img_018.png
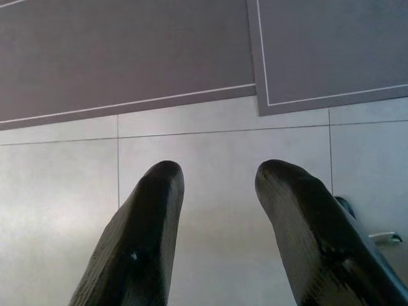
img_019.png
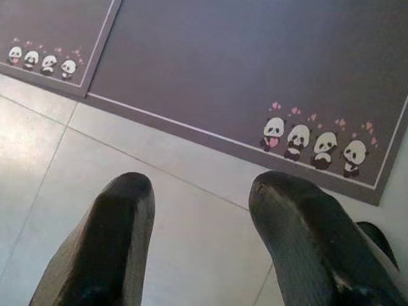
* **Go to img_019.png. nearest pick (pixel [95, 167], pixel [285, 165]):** pixel [285, 165]
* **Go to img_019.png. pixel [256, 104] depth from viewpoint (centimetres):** 67.8
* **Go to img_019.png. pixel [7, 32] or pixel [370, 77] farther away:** pixel [7, 32]
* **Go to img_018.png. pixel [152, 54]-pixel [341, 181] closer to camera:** pixel [341, 181]
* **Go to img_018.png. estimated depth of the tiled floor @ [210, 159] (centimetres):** 68.5
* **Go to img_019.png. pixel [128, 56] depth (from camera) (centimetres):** 78.5
